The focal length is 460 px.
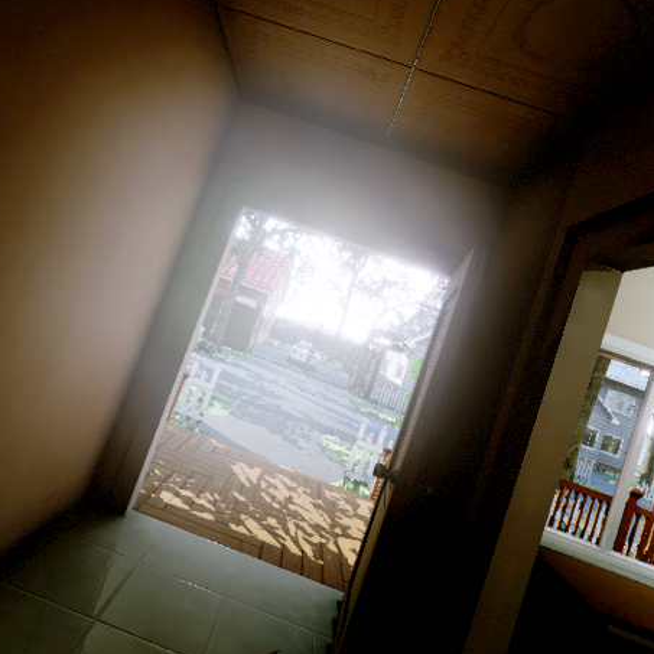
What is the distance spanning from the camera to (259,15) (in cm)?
206

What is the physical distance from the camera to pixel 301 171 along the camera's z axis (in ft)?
9.78

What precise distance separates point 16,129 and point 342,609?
2687 mm

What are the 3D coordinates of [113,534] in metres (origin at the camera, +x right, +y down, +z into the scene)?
(-1.23, 1.18, 2.69)

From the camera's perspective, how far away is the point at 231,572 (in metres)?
2.80

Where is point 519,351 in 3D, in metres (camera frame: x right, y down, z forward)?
(0.84, 0.10, 2.11)

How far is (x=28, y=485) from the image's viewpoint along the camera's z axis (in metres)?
2.08

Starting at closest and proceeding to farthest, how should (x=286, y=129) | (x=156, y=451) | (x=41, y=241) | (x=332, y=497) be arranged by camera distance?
(x=41, y=241)
(x=286, y=129)
(x=156, y=451)
(x=332, y=497)

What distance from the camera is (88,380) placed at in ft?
7.49

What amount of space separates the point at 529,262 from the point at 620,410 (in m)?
38.1

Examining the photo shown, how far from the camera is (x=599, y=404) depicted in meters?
31.4

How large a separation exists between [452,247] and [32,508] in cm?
274

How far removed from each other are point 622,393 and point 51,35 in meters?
40.0

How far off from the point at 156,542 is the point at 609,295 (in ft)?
8.85

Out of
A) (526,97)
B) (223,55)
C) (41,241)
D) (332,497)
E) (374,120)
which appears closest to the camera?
(41,241)

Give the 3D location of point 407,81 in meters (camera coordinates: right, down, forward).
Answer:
(0.41, -1.27, 2.31)

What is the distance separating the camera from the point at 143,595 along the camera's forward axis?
231 cm

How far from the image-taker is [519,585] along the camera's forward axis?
1.85 meters

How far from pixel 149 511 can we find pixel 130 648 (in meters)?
1.18

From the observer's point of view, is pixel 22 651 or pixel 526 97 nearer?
pixel 22 651

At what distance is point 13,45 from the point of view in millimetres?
1088

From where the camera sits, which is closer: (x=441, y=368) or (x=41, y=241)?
(x=41, y=241)

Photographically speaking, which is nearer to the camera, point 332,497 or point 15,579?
point 15,579
